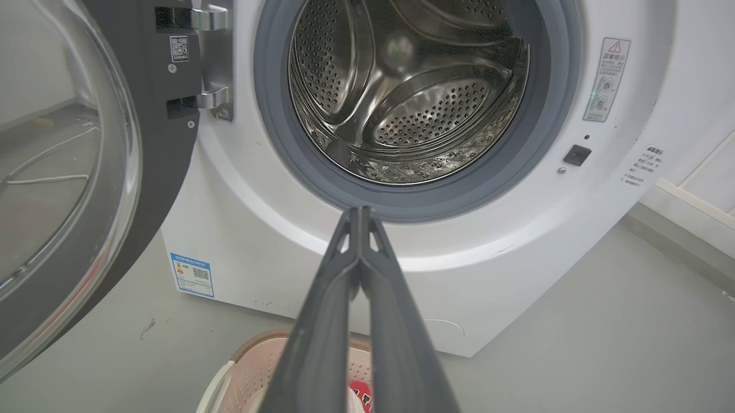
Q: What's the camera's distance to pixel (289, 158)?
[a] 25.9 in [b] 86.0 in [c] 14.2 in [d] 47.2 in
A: [c] 14.2 in
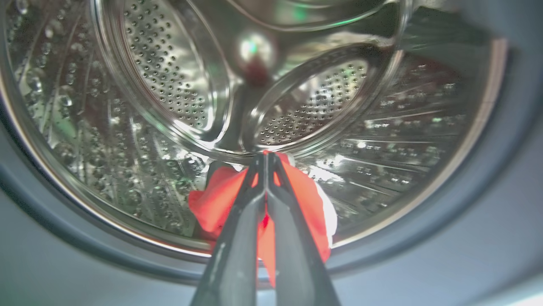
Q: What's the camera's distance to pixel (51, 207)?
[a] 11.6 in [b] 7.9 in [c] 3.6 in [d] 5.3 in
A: [d] 5.3 in
